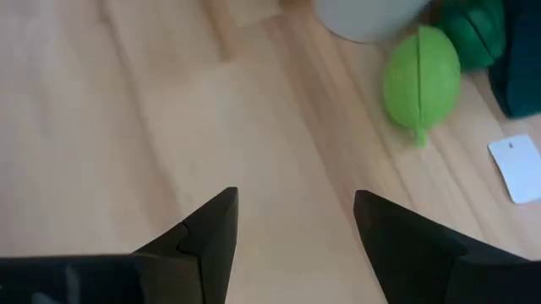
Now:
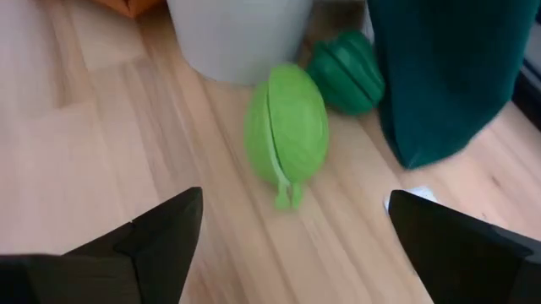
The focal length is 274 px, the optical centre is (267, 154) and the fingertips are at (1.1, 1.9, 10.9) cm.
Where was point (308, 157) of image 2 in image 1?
[442, 107]
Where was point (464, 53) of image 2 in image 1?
out of view
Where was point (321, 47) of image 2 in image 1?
[456, 10]
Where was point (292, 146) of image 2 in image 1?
[432, 98]
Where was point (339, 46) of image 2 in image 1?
[473, 7]
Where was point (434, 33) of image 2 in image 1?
out of view
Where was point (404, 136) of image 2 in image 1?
[515, 89]
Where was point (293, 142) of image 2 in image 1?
[434, 95]
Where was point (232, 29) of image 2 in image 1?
out of view
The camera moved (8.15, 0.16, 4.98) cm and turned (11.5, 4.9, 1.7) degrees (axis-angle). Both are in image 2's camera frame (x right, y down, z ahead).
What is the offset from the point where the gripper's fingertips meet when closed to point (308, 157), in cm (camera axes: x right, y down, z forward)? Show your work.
Same point in image 1: (442, 107)
Lens distortion: small
Corrected for the turn = (442, 107) rotated by (-11.5, -4.9, -1.7) degrees = (408, 159)
Shift in x = 408 − 308 = 100 px
Pixels from centre = 408 − 267 = 141 px
Depth = (focal length × move right − pixels from centre × move ahead) / shift = (274 × 8.15 − 141 × 4.98) / 100 = (2233.1 − 702.18) / 100 = 1530.92 / 100 = 15.3 cm
Right of the camera = (x − centre x) × depth / focal length = (308 − 267) × 15.3 / 274 = 2.3 cm
Down from the camera = (y − centre y) × depth / focal length = (157 − 154) × 15.3 / 274 = 0.2 cm
Offset = (right, down, depth) − fingertips = (2.3, 0.2, 15.3) − (1.1, 1.9, 10.9) = (1.2, -1.7, 4.4) cm
Between the fingers? no
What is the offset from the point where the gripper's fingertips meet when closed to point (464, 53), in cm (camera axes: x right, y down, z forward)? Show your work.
Same point in image 1: out of view, so can't triangulate
Depth by eye ≈ 14.7 cm
Right of the camera ≈ 10.7 cm
Down from the camera ≈ -5.5 cm
Offset = (right, down, depth) − fingertips = (10.7, -5.5, 14.7) − (1.1, 1.9, 10.9) = (9.6, -7.4, 3.8) cm
Between the fingers? no
